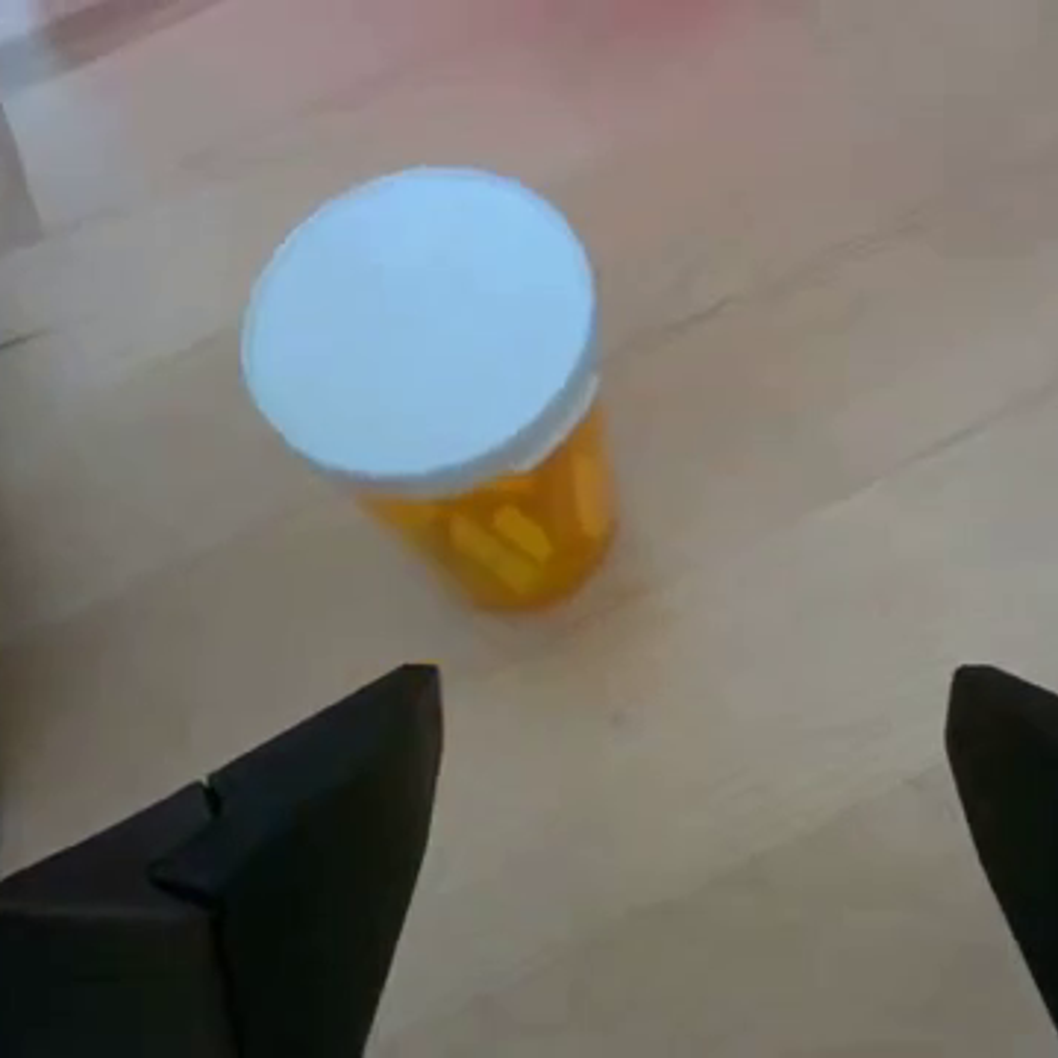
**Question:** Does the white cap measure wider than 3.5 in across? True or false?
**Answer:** false

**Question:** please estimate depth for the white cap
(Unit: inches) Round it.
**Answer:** 4 in

